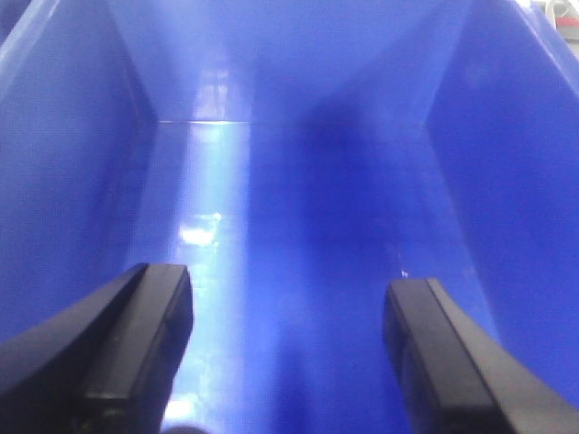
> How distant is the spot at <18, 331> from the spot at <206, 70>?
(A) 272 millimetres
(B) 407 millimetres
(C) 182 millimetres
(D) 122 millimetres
A
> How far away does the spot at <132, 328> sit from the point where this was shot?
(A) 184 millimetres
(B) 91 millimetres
B
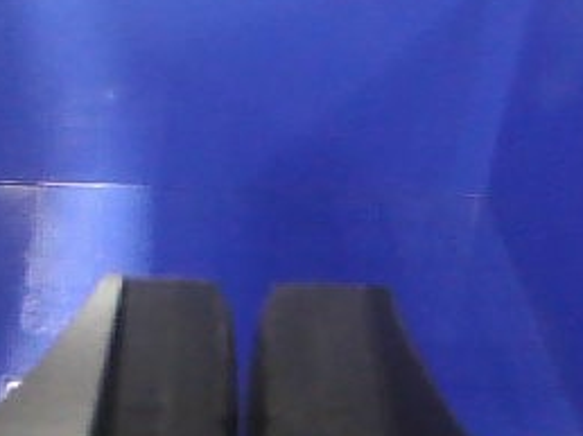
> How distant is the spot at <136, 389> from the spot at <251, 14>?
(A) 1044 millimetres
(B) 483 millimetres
B
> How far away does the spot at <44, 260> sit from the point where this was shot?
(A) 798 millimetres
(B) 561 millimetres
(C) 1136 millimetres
B
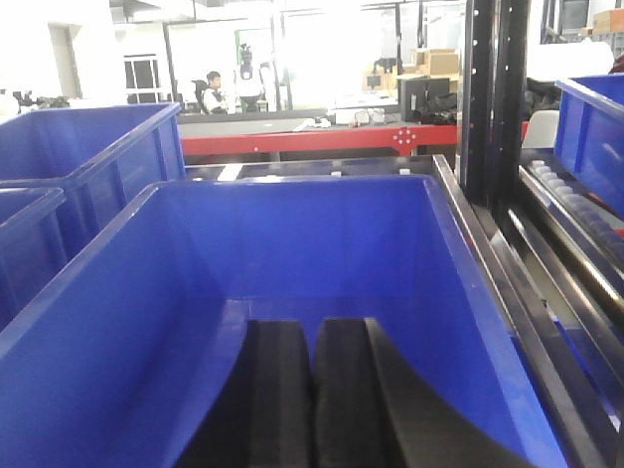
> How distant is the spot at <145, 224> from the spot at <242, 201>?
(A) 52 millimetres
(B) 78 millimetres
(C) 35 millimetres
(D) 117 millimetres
D
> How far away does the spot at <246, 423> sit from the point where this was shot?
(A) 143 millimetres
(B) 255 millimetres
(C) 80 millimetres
C
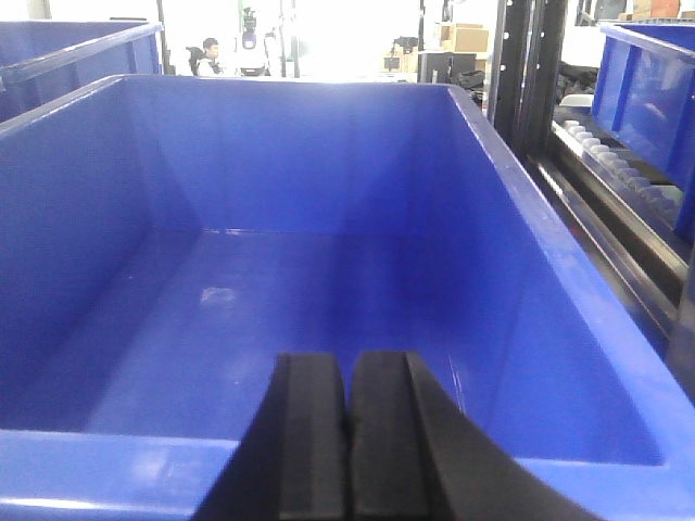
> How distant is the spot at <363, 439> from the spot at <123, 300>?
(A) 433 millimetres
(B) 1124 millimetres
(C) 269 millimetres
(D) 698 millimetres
A
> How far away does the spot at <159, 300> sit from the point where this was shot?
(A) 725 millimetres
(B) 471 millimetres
B
